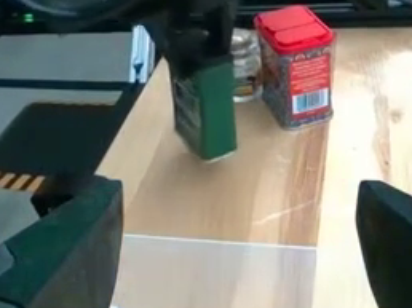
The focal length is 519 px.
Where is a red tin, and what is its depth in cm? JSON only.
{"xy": [297, 64], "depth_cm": 39.7}
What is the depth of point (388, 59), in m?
0.496
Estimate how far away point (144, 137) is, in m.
0.457
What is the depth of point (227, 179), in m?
0.399
